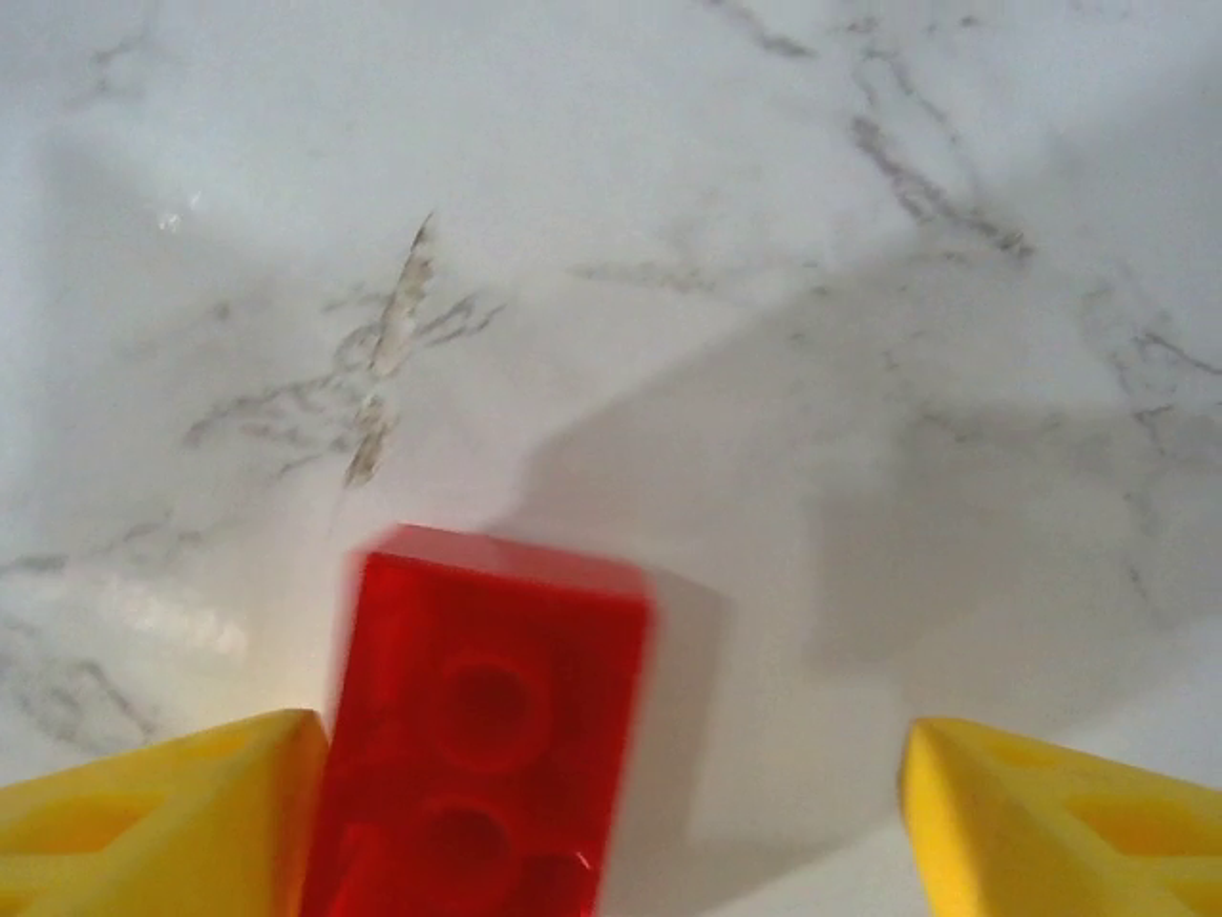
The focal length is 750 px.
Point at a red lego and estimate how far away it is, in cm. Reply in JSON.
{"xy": [478, 736], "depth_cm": 8.1}
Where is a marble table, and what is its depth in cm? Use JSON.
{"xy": [764, 287], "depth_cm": 9.8}
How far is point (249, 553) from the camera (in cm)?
9.8
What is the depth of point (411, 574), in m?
0.079
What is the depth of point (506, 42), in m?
0.094
